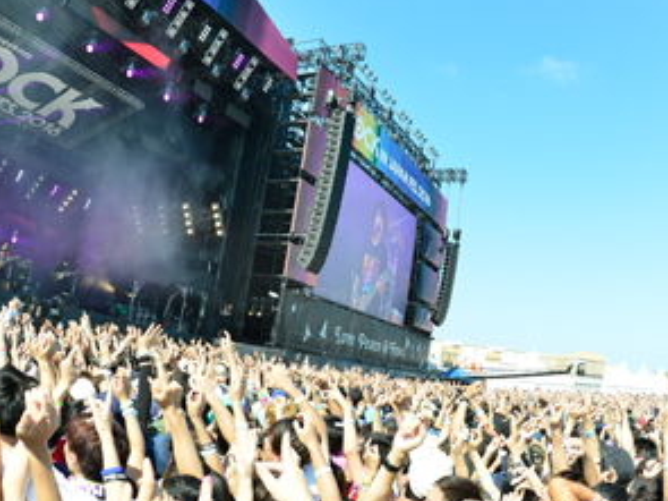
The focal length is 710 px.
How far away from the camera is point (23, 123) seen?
19.1 meters

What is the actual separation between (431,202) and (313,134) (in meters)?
12.7

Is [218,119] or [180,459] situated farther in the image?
[218,119]

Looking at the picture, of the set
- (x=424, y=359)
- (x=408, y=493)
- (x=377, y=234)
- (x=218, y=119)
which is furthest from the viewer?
(x=424, y=359)

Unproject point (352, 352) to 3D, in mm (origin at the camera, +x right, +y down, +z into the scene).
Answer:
(644, 3972, 28314)

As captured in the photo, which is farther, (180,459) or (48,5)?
(48,5)

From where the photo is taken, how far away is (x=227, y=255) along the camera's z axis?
23.5 m

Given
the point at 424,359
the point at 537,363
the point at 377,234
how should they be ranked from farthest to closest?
1. the point at 537,363
2. the point at 424,359
3. the point at 377,234

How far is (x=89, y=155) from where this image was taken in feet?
69.5

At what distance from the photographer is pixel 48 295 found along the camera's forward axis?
73.5ft

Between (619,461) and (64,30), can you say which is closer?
(619,461)

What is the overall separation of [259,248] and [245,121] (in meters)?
4.48

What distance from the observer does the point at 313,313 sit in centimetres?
2524

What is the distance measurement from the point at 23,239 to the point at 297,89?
11.4 meters

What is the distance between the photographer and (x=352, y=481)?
3.92 meters

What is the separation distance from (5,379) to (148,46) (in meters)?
15.4

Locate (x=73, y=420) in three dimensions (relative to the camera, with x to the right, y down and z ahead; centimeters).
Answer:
(-118, 77, 317)

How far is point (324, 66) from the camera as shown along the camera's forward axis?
81.2 ft

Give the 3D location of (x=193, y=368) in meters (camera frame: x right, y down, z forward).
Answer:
(-1.42, 1.17, 7.11)

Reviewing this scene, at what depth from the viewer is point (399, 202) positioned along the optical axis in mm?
31799

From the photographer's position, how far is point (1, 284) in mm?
18181

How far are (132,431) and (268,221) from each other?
69.2ft

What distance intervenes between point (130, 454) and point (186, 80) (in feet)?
57.2
